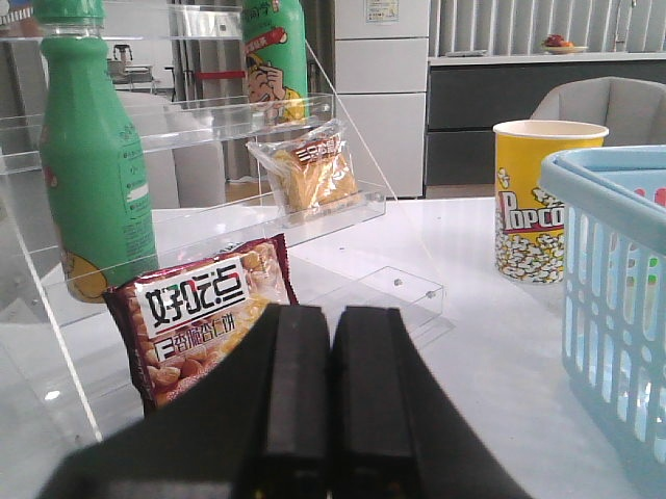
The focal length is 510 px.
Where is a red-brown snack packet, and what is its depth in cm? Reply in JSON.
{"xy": [181, 316], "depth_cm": 34.8}
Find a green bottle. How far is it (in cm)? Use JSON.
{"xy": [91, 153], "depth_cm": 33.5}
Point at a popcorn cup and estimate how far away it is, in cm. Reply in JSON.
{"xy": [528, 213], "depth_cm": 57.8}
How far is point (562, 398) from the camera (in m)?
0.412
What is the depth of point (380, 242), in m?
0.748
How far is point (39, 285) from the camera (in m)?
0.325
